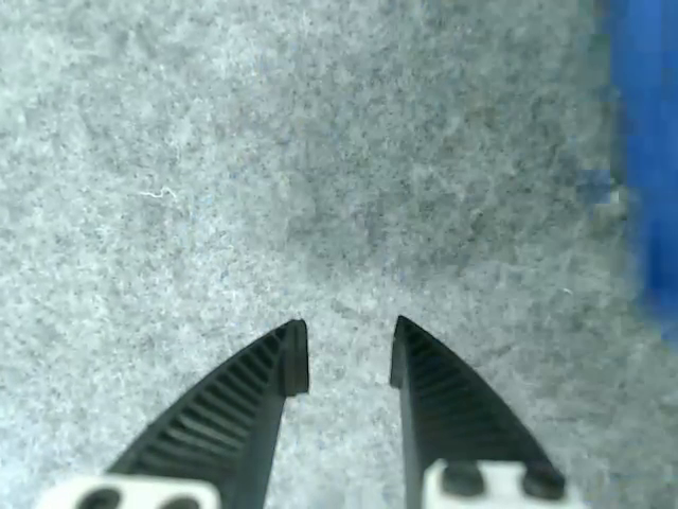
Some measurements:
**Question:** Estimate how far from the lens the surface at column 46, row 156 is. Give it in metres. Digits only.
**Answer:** 0.153

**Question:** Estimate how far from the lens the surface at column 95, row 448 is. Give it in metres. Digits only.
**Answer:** 0.178

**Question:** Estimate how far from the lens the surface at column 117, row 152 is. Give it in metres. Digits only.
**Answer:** 0.152

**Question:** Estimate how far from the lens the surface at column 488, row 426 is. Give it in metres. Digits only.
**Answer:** 0.091

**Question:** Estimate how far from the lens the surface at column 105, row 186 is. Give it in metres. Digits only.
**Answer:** 0.155

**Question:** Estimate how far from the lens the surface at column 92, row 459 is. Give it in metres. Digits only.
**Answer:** 0.180

